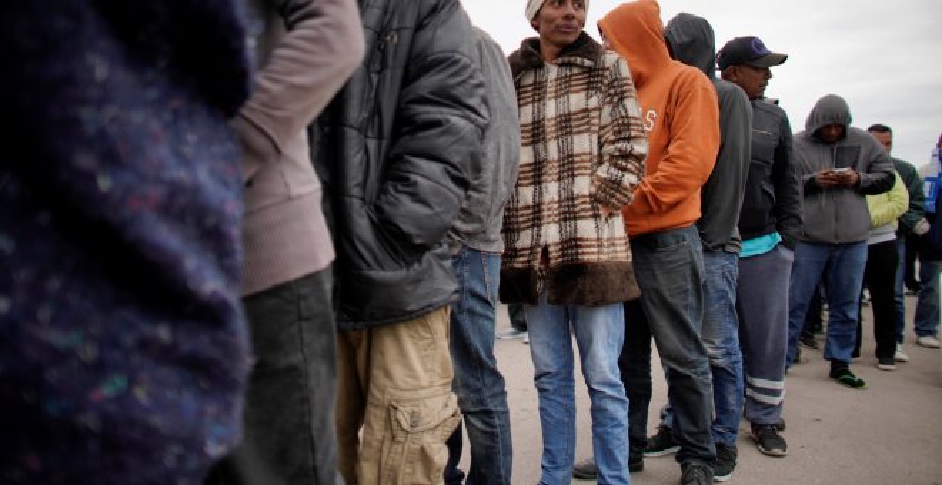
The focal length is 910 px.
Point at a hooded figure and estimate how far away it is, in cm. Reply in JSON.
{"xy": [834, 226], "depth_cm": 477.6}
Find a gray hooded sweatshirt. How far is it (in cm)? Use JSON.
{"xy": [732, 136], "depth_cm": 336.1}
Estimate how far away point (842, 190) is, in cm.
478.5
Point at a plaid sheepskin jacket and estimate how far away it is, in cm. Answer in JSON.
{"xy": [571, 179], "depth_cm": 293.5}
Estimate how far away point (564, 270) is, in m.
2.920
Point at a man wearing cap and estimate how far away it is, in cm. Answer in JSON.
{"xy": [764, 241], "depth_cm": 370.4}
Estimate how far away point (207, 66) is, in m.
1.580
